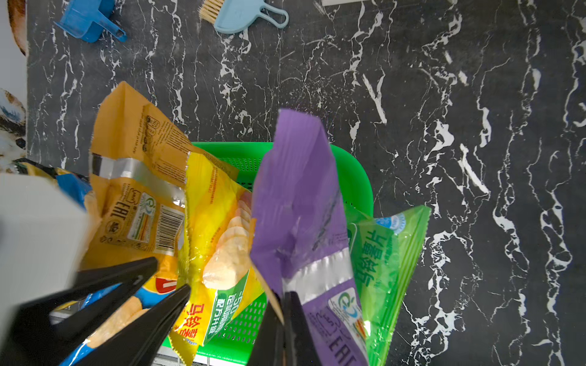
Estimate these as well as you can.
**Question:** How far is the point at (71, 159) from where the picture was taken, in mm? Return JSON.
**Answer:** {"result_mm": 447}

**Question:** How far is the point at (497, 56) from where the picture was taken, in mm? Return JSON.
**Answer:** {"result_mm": 290}

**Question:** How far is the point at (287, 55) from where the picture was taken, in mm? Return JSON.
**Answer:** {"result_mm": 350}

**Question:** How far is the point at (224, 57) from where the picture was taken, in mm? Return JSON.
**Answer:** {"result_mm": 373}

